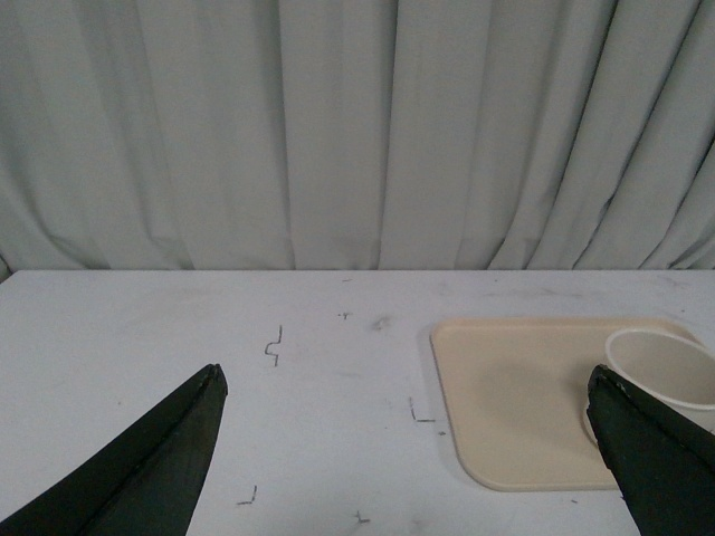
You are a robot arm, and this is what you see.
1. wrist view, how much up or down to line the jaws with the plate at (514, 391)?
9.9 inches down
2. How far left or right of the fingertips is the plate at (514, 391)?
5.8 inches to the right
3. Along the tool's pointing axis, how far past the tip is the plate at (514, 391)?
9.7 inches
